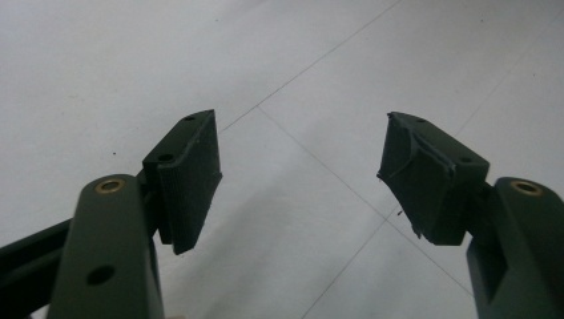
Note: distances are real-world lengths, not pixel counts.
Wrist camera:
Measured point to point, point (x=287, y=122) and point (x=414, y=136) are 3.2 in apart.
Straight-line distance, point (x=237, y=56) to point (x=483, y=52): 6.6 in.
The distance from the camera to point (x=455, y=21) is 8.2 in.
Along the camera's viewing axis, point (x=471, y=28) is 8.1 in out.
The z-distance from the camera to point (x=414, y=136) is 3.6 in.
Point (x=483, y=52) is at a depth of 7.7 in.
The Euclidean distance from point (x=455, y=21) to point (x=468, y=79) measures 2.2 in.
